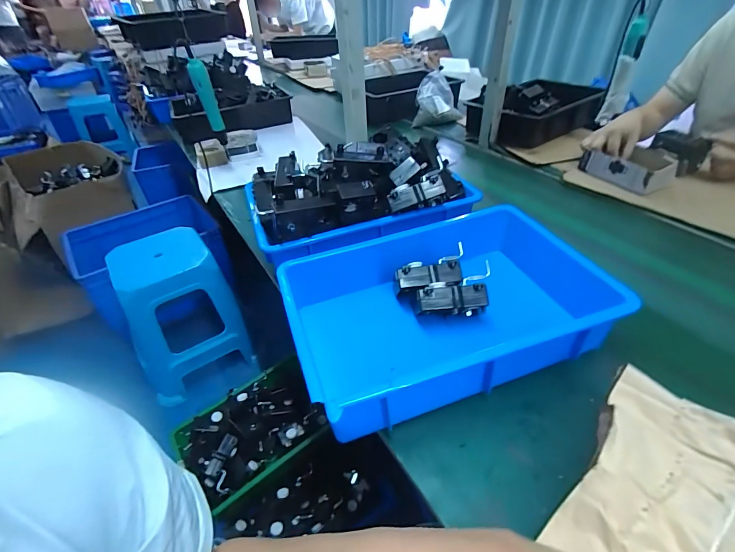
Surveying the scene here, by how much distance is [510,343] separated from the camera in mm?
409

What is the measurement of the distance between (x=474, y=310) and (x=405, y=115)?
3.499 feet

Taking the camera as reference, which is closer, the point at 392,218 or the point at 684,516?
the point at 684,516

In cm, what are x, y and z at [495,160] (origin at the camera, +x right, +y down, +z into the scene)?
(37.3, -33.9, 105.5)

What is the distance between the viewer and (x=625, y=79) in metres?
0.955

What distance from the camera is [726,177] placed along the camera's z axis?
0.889 m

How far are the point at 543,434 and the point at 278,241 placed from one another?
459 mm

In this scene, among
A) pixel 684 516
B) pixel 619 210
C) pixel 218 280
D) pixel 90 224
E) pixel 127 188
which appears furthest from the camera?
pixel 127 188

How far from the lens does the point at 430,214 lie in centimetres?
65.2

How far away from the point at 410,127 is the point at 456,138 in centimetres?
20.1

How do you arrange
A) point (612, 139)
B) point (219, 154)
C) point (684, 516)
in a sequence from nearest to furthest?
point (684, 516)
point (612, 139)
point (219, 154)

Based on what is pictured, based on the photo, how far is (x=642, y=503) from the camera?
0.312 meters

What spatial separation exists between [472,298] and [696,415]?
0.262 m

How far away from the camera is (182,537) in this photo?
0.294 meters

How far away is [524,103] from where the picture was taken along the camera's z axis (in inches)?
40.41

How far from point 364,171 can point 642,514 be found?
0.585 meters

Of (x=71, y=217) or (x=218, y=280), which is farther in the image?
(x=71, y=217)

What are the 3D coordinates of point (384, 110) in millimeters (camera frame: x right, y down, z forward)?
(66, -629, 1373)

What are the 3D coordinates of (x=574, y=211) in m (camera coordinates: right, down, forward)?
(0.470, -0.147, 0.817)

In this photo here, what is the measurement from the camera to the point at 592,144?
944 millimetres

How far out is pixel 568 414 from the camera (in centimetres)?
44.3

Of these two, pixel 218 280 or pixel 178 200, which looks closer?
pixel 218 280

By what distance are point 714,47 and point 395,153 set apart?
42.70 inches
